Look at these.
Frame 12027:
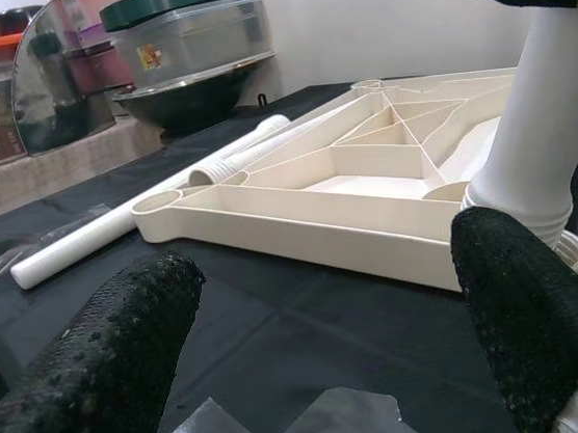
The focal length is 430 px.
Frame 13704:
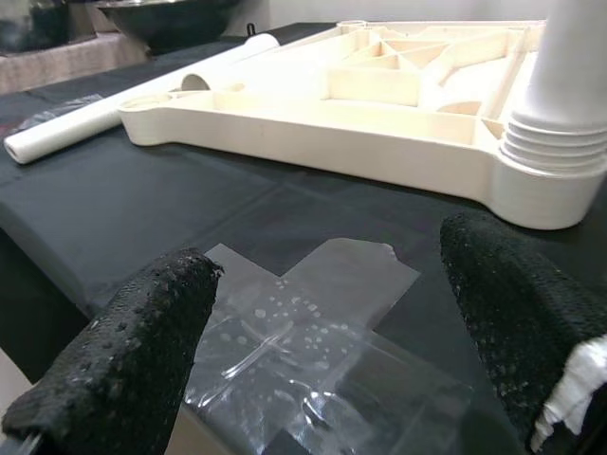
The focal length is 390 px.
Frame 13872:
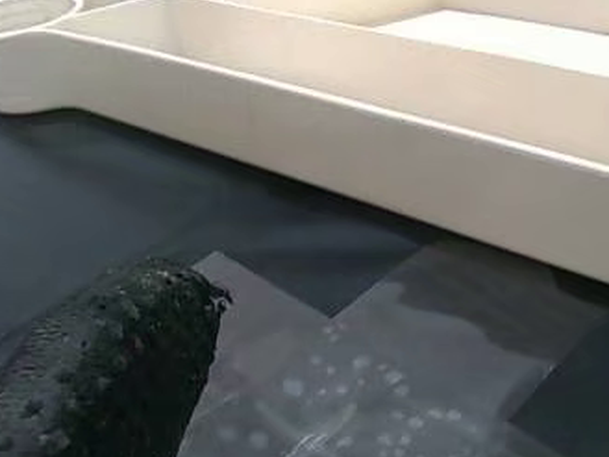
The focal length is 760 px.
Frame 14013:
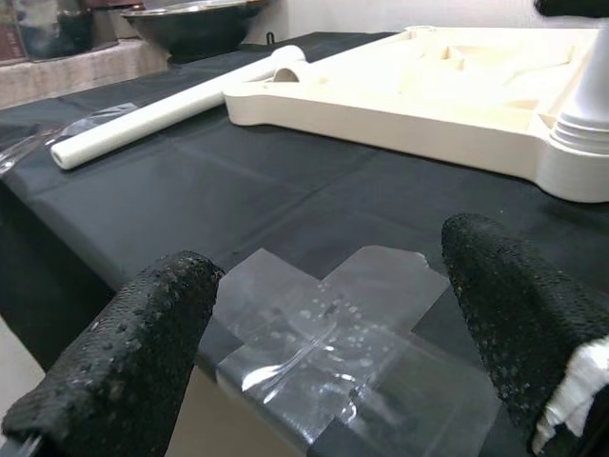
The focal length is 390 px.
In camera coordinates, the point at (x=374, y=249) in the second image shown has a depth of 0.212 m.
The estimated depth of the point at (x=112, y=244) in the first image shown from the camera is 0.447 m.
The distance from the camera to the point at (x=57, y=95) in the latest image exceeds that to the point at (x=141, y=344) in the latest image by 0.913 m.
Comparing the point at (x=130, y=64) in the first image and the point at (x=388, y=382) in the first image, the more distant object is the point at (x=130, y=64) in the first image.
